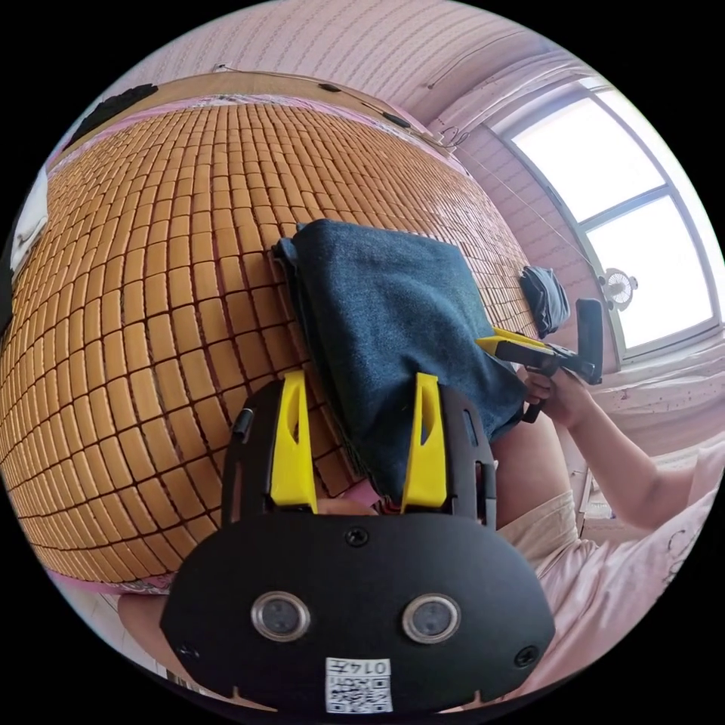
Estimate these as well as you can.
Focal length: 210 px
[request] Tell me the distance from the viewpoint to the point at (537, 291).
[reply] 67.0 cm
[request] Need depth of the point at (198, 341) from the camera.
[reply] 17.0 cm
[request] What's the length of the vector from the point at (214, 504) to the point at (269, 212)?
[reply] 36.1 cm
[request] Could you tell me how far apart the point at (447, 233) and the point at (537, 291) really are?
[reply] 53.1 cm
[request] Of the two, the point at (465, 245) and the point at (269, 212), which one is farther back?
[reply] the point at (465, 245)
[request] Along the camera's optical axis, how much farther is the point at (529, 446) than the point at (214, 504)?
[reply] 22.2 cm
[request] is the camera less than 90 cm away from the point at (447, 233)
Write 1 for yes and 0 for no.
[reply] 1
